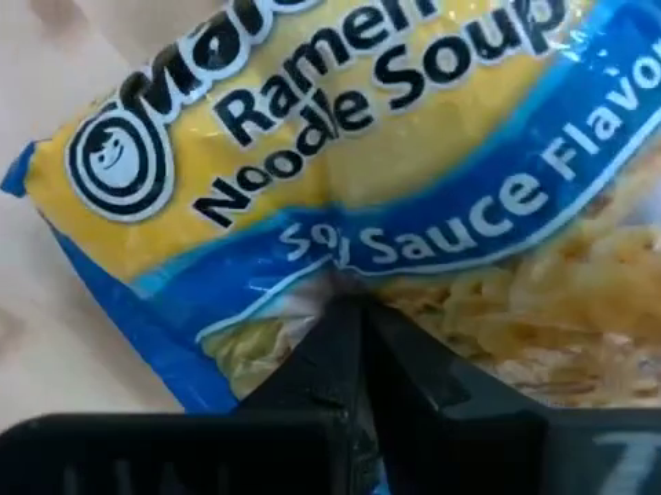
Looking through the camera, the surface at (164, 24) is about 10.7 centimetres away.
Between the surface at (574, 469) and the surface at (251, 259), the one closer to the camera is the surface at (574, 469).
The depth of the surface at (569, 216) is 8.0 centimetres.
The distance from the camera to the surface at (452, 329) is 9.1 centimetres.
